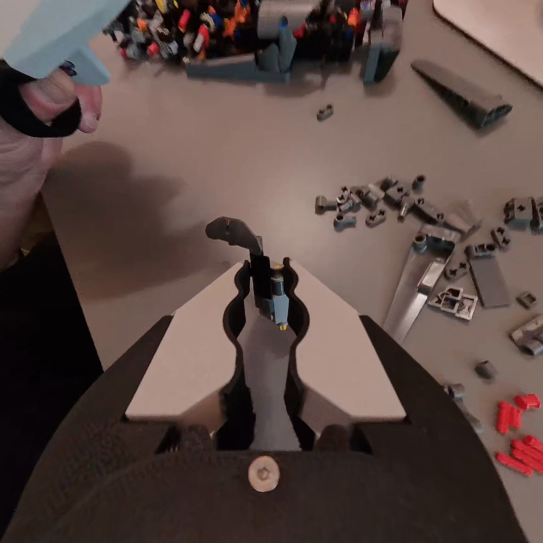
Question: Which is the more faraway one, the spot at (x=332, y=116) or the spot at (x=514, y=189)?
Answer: The spot at (x=332, y=116).

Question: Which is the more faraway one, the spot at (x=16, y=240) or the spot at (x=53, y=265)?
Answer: The spot at (x=53, y=265).

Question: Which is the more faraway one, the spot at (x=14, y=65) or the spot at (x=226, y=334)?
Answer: The spot at (x=14, y=65).

